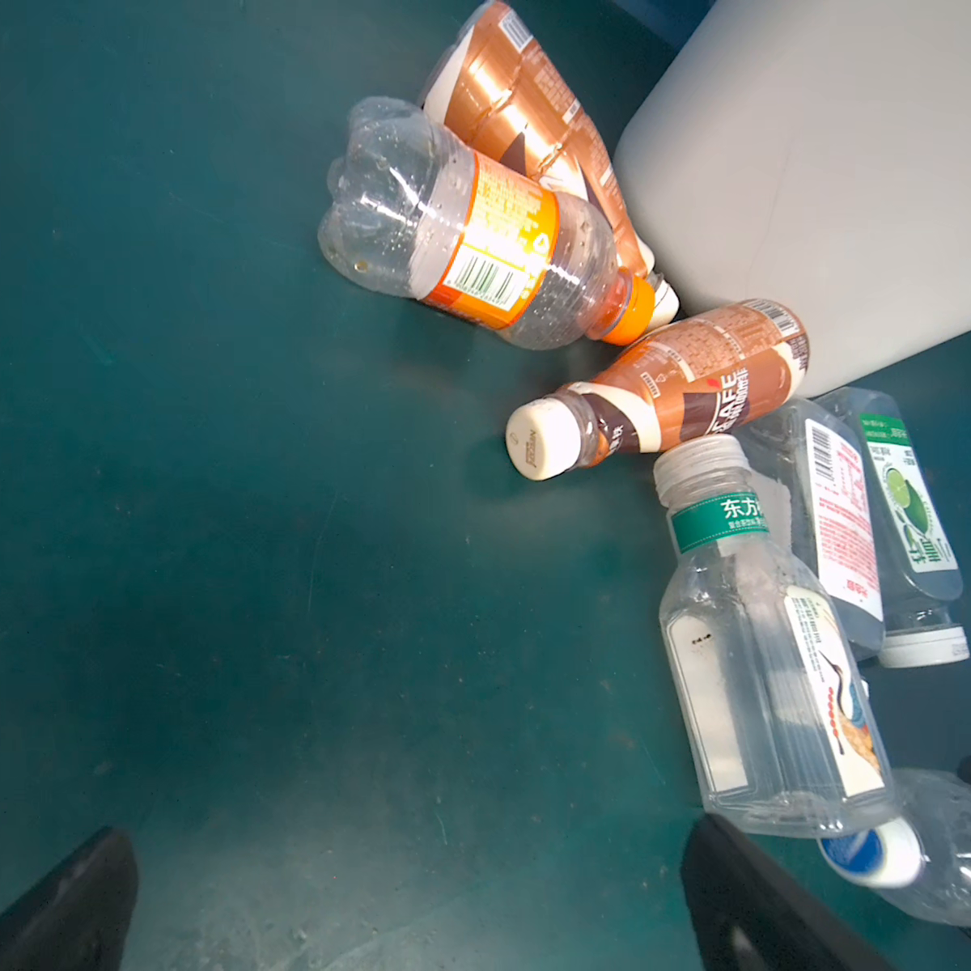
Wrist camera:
Question: Ranking the objects by how close they appear to the image's bottom edge, closest first, does the bottle at (439, 227) rank above the white cap at (541, 426)?
1) yes
2) no
Answer: 2

Question: Hand placement for shoving the white cap at (541, 426) away from the gripper: right or left side of it, from the camera's view?
1) right
2) left
Answer: 2

